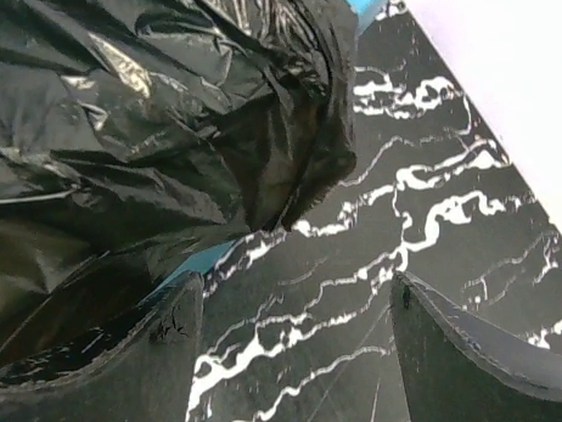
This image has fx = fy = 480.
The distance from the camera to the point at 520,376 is 68mm.
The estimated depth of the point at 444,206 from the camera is 384mm.
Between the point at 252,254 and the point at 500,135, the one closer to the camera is the point at 252,254.
